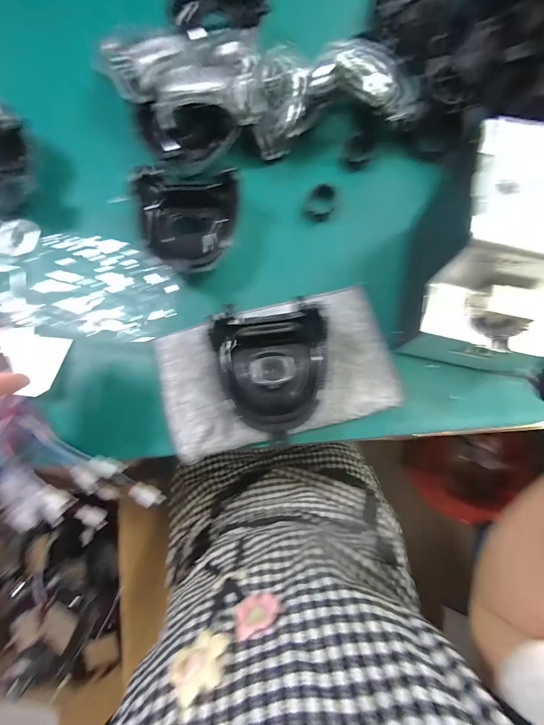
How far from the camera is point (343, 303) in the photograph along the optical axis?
1.153 ft

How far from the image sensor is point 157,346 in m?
0.353

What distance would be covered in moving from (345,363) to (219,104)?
337mm

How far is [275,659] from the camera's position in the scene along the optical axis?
0.654 ft

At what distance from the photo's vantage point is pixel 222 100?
329mm

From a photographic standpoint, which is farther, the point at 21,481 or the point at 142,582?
the point at 142,582

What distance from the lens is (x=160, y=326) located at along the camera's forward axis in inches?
14.18

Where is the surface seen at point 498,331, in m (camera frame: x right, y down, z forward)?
(0.208, -0.028, 0.261)

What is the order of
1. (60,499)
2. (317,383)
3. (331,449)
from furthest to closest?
(331,449) → (60,499) → (317,383)

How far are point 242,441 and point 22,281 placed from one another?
36.0 centimetres

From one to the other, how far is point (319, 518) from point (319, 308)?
297mm

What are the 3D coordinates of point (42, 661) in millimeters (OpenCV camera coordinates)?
(-492, 640, 609)

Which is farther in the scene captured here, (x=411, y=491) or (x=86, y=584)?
(x=411, y=491)

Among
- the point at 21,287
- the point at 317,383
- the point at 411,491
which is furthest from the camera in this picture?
the point at 411,491

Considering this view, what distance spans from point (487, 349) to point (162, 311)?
365 mm

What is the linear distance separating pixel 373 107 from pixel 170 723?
61.0cm

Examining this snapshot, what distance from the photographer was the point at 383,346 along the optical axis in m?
0.346

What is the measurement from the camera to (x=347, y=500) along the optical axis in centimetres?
46.5

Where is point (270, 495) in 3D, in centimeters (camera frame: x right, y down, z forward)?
(-0.2, 21.4, 45.6)

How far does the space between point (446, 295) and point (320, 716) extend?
0.326m

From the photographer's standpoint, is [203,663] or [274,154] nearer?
[203,663]

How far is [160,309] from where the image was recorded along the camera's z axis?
367mm

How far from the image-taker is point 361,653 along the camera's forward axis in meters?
0.197
